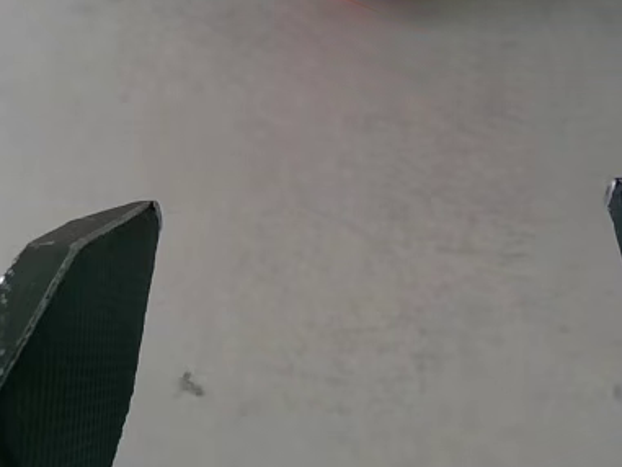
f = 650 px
[request] The spot at pixel (439,446) closer than the spot at pixel (324,167)? Yes or no?
[reply] Yes
[request] Is the spot at pixel (301,459) less than 420 millimetres from the camera? Yes or no?
[reply] Yes
[request] is the spot at pixel (408,48) behind the spot at pixel (472,159) depth-wise
Yes or no?
[reply] Yes
[request] i need the depth for the spot at pixel (162,18)
Use mm. No need to be exact.
[reply] 291
[request] So how far away from us is the spot at pixel (430,41) in this picture? Use mm. No need to be exact.
[reply] 281
